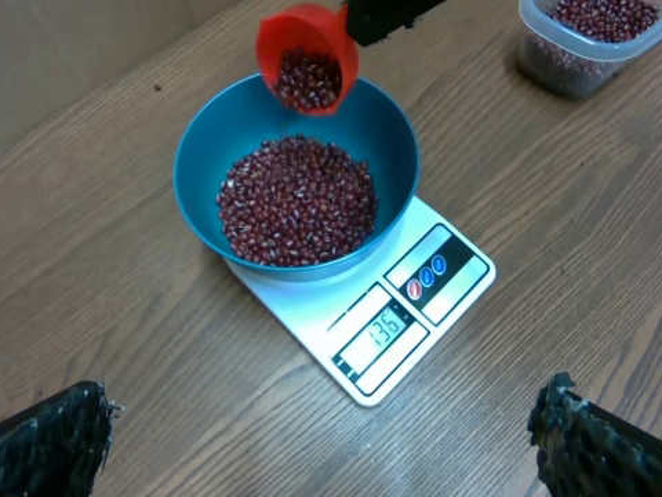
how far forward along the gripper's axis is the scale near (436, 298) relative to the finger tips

22.0cm ahead.

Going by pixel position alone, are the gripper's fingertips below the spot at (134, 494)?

No.

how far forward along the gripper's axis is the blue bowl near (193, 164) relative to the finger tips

24.7cm ahead.

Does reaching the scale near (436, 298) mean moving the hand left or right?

Right, that's it.

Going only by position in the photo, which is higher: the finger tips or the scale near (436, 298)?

The scale near (436, 298) is higher in the photo.

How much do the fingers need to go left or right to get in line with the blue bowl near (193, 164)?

It comes to 9.7cm to the left.

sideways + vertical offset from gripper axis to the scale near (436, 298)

You'd move 8.3cm to the right and 11.2cm down.

